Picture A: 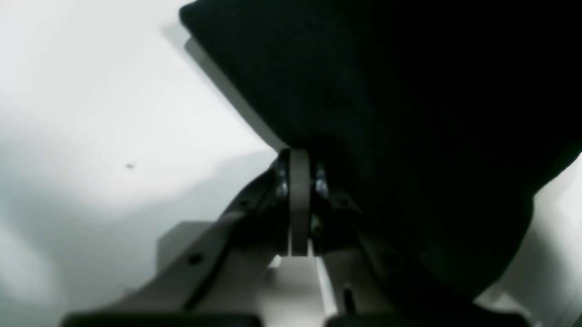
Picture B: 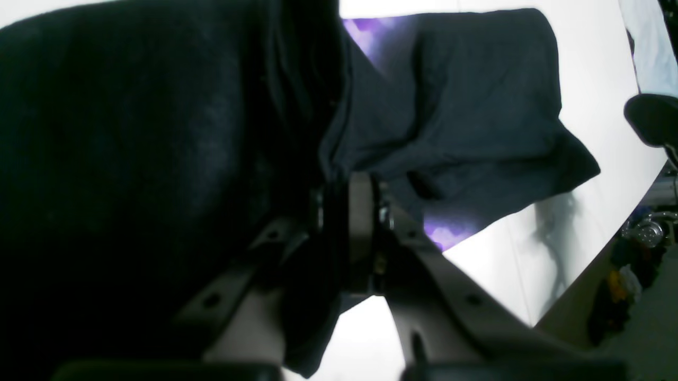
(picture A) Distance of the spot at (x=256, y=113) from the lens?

11.0 centimetres

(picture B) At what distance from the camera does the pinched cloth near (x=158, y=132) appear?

10.4 centimetres

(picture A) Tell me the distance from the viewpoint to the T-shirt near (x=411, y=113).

12.5 centimetres

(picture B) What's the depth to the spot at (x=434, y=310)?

6.5 centimetres

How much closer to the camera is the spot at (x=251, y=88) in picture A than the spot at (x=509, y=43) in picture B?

11.9 centimetres

